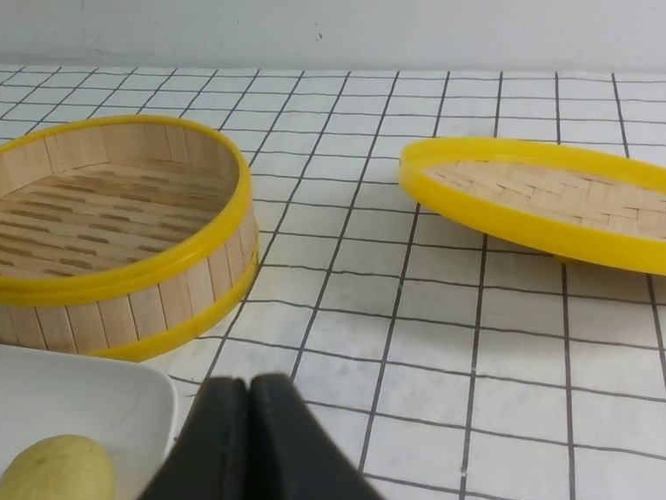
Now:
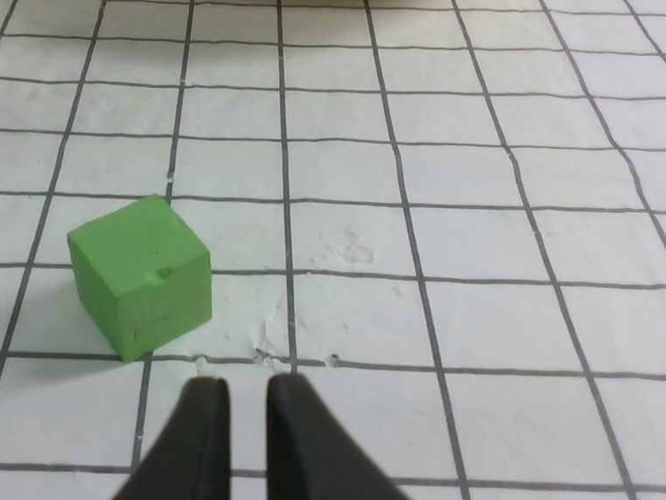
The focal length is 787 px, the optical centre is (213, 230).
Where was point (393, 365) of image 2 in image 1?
out of view
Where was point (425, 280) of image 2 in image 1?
out of view
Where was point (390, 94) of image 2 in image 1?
out of view
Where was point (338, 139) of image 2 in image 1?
[624, 450]
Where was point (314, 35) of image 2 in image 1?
[600, 330]
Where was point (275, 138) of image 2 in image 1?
[562, 441]
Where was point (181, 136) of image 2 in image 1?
[473, 429]
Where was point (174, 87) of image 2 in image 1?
[466, 375]
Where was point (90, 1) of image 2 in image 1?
[389, 279]
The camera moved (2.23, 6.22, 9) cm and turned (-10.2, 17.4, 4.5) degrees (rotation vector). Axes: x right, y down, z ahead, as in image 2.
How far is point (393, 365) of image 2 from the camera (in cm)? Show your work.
Same point in image 1: out of view, so can't triangulate
Depth by eye ≈ 26.4 cm
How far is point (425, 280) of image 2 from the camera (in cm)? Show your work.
Same point in image 1: out of view, so can't triangulate
Depth by eye ≈ 29.1 cm
